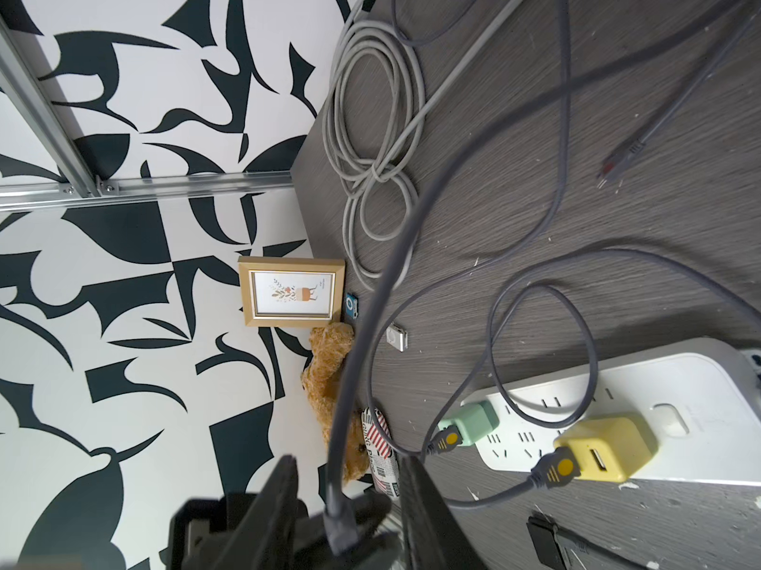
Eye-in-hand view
Would you need to slide right to line up with the yellow charger? (yes/no)

yes

Would you need to slide right to line up with the power strip? (yes/no)

yes

What's the camera depth reading for the power strip?

0.186 m from the camera.

What forward distance along the approach axis separates the fingertips from the yellow charger?

About 0.078 m.

